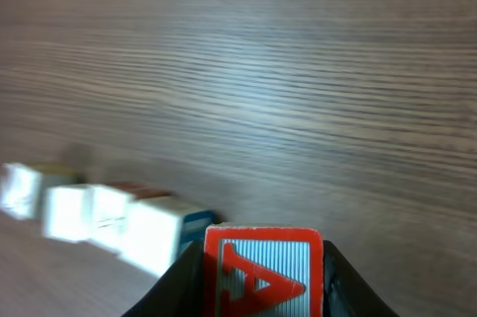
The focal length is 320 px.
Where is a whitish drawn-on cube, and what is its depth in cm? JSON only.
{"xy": [28, 179], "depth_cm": 19.9}
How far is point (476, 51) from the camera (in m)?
0.132
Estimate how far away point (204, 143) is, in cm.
18.3
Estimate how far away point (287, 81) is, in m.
0.165
